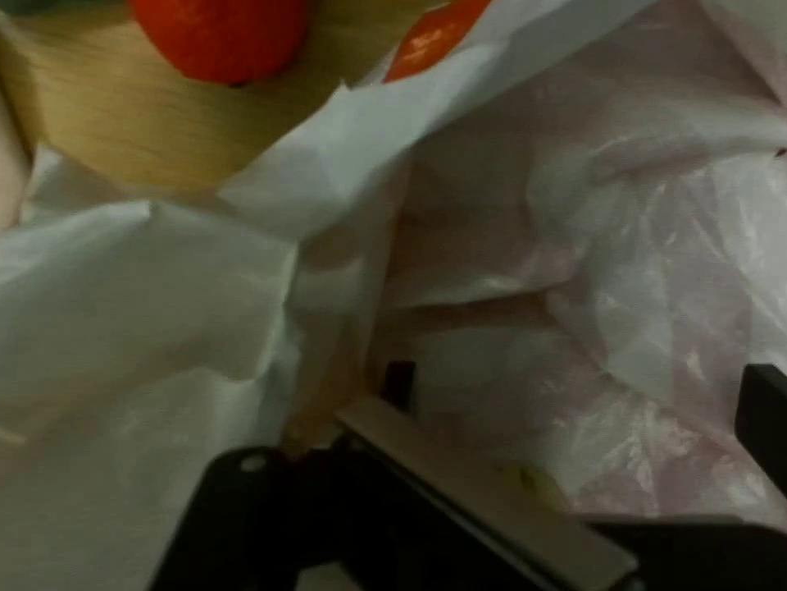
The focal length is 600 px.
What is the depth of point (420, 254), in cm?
18.4
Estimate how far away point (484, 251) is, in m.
0.18
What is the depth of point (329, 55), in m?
0.18
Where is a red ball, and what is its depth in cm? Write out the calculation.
Pixel: (229, 42)
Edges: (152, 42), (302, 42)
Apparent size = 302 - 152 = 150 px
Actual size: about 3.9 cm
Depth = focal length * actual size / apparent size = 600 * 3.9 / 150 = 15.6 cm
